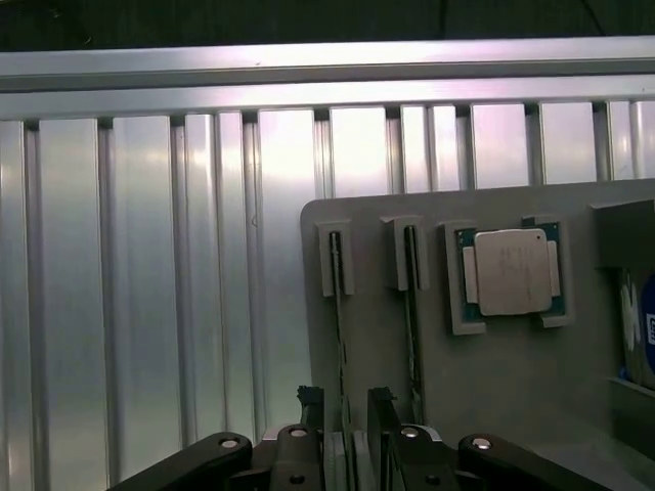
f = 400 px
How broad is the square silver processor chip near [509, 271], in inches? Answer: 1.5 inches.
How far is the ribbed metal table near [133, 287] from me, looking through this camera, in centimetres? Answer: 21.7 centimetres.
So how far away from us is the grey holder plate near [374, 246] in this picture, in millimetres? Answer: 215 millimetres.
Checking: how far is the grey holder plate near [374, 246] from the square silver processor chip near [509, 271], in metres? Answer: 0.069 metres.
